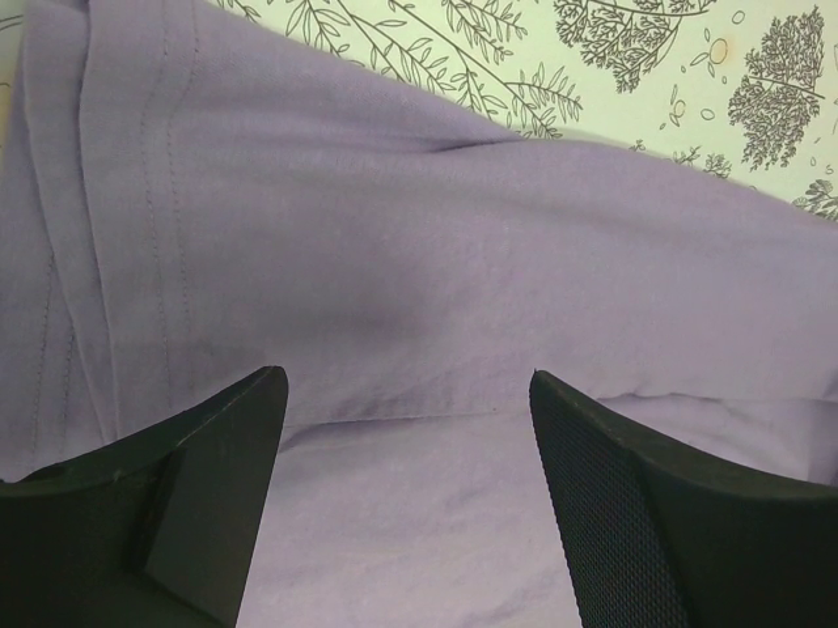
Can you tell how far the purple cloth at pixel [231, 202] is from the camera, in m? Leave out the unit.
0.144
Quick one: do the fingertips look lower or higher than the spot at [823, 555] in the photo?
higher
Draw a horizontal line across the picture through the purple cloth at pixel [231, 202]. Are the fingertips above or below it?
below
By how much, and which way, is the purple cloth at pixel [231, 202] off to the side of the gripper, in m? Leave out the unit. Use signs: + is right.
-0.049
